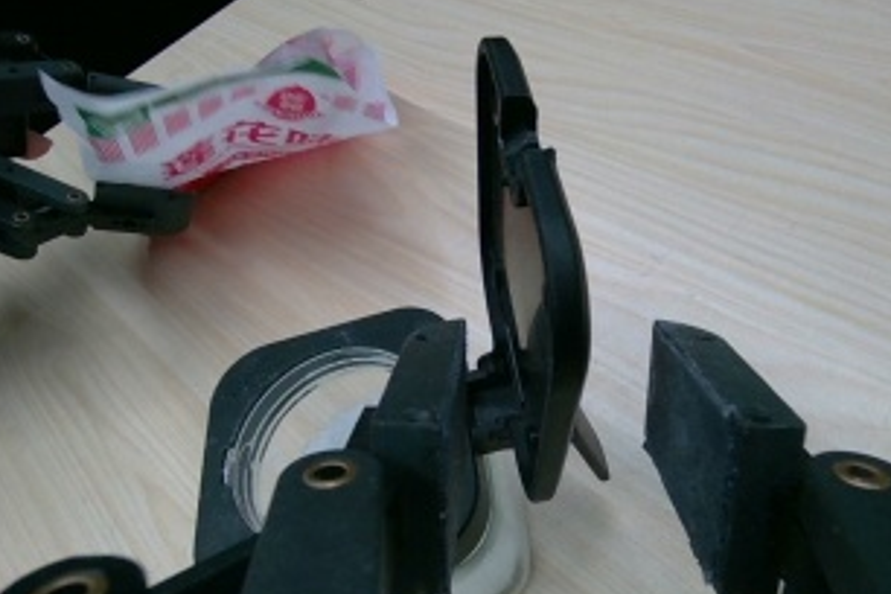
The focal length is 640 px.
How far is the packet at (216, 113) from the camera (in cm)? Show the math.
Actual size ≈ 13.7 cm
Edges: (78, 138), (382, 85)
Apparent size = √((382 − 78)² + (138 − 85)²) = 309 px
Depth = focal length × actual size ÷ apparent size = 640 × 13.7 ÷ 309 = 28.4 cm
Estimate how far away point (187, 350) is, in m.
0.305
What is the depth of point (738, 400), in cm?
7.7
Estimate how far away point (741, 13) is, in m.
0.358
